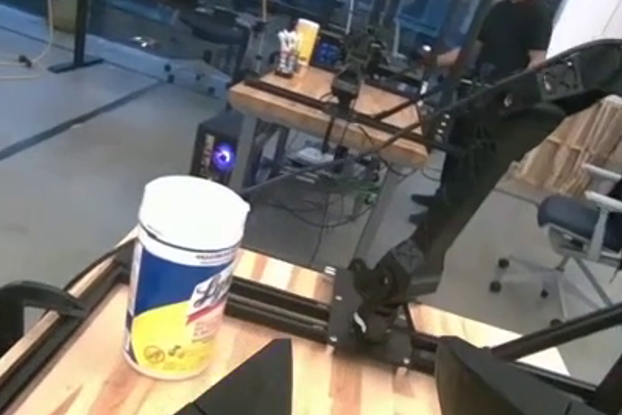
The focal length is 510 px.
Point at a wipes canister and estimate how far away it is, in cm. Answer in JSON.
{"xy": [190, 217], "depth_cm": 49.1}
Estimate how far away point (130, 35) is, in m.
4.413
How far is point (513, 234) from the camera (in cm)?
386.0
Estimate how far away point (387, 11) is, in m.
3.244
